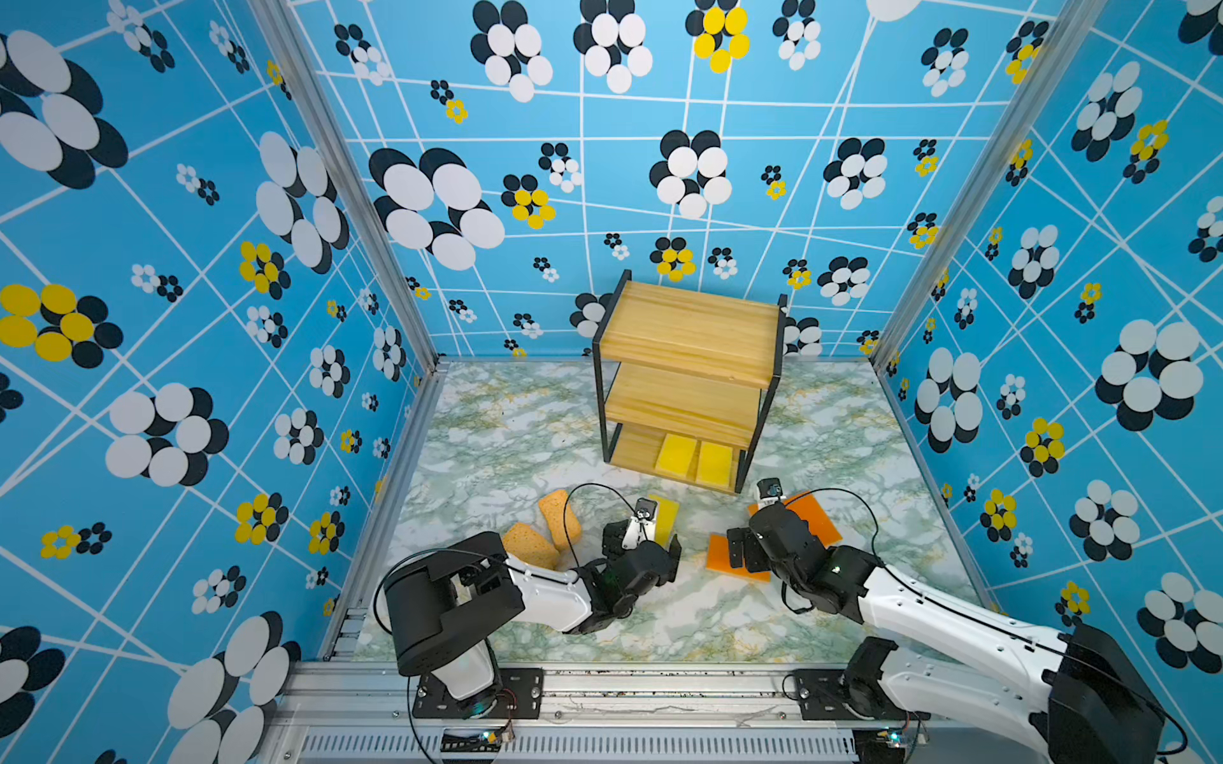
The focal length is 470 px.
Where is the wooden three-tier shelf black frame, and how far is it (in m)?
(671, 361), 0.755 m
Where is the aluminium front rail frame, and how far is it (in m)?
(595, 712), 0.739 m
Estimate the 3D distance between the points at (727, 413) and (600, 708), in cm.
54.1
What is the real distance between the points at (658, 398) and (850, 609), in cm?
48.1
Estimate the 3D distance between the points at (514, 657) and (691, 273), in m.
0.851
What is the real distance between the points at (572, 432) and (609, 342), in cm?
36.4
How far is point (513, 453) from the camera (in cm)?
105.0
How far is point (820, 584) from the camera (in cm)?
59.9
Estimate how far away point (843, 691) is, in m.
0.742
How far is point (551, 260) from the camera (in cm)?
106.2
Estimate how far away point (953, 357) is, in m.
0.997
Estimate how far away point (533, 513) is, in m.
0.959
